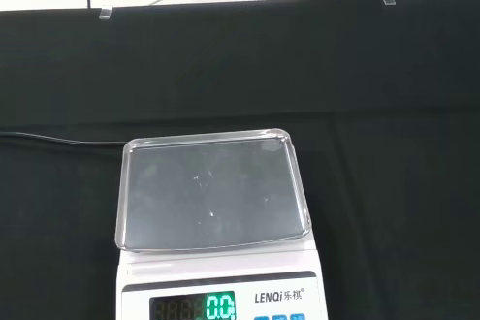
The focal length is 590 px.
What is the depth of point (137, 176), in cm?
61.1
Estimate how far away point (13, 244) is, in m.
0.636
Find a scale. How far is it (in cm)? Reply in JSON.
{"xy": [220, 280], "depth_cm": 53.6}
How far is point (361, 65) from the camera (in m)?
0.902
